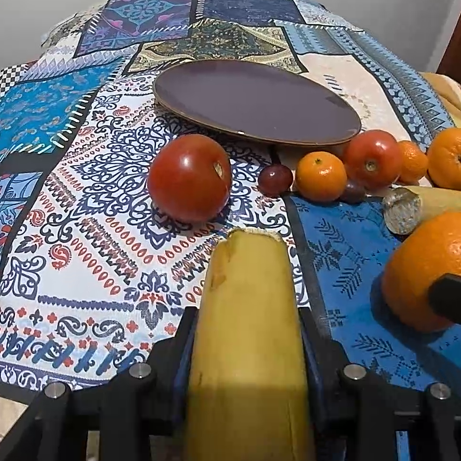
In the camera image, which one lacks the other on its right side: the red tomato at [189, 176] or the orange at [451, 242]?
the orange
If you nudge a selection box from the orange at [451, 242] to the red tomato at [189, 176] on this image using arrow keys, do you press left or right?
left
